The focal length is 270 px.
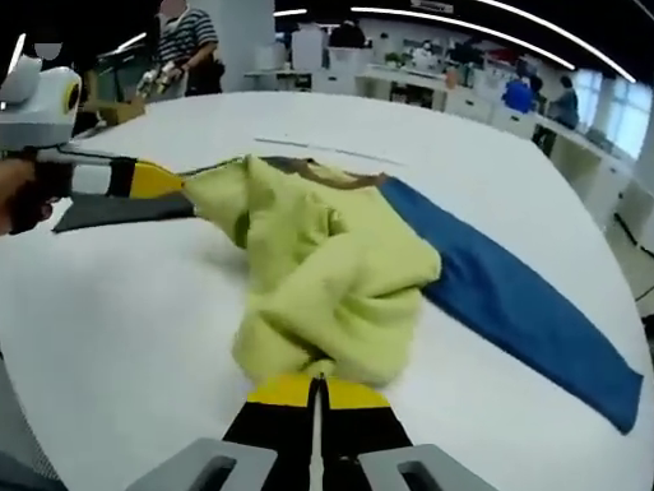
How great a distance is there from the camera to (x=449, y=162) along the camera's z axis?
0.419m

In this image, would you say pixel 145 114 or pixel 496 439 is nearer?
pixel 496 439

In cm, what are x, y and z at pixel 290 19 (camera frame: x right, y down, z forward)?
(-56.5, -392.5, 346.2)

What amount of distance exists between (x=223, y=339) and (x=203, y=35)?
168.8cm

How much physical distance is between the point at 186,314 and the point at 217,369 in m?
0.058

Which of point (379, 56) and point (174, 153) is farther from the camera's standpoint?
point (379, 56)

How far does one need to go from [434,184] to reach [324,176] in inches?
6.09

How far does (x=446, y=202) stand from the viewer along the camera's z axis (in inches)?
12.77

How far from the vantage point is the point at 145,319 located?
0.186 metres

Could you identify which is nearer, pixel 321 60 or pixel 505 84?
pixel 505 84

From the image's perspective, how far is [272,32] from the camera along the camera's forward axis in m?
2.507

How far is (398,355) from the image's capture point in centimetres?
16.8

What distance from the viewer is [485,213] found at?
310 millimetres

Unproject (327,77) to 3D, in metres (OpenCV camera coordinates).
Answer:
(0.019, -1.443, 2.005)

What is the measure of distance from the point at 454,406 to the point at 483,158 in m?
0.472

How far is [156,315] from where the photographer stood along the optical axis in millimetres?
190

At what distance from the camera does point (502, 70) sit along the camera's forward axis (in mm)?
3324

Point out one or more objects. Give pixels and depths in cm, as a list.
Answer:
- blue sleeve [514,300]: 20.3 cm
